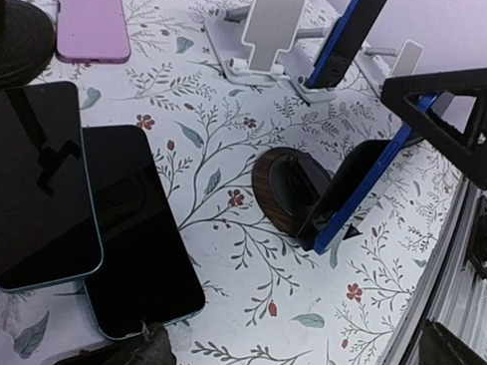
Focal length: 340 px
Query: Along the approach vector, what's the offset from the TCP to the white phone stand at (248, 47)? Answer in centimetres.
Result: It's 28.6 cm.
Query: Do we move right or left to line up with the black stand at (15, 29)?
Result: Left, I think.
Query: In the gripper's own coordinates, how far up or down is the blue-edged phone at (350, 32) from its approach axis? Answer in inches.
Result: It's 3.0 in up in the gripper's frame.
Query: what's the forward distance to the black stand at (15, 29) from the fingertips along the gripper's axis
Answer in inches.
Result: The black stand at (15, 29): 6.5 in.
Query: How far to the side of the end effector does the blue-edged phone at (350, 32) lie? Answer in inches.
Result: From here, 2.4 in to the right.
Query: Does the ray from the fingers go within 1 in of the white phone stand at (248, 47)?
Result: No.
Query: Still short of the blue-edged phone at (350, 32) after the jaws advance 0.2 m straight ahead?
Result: Yes.
